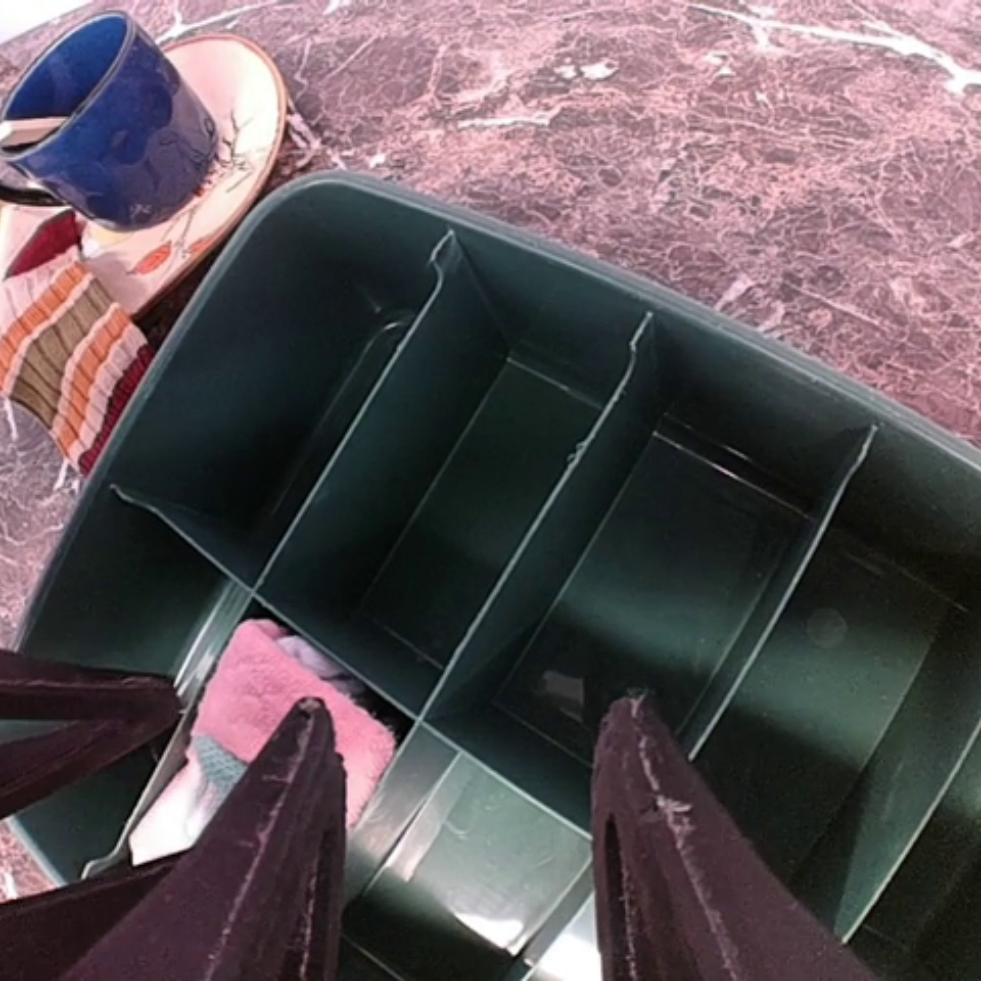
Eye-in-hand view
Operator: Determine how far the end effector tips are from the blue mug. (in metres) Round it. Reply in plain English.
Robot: The straight-line distance between the gripper tips and the blue mug is 0.31 metres.
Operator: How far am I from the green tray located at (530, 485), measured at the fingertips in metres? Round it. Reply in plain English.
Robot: Distance from the claw tips to the green tray is estimated at 0.16 metres.
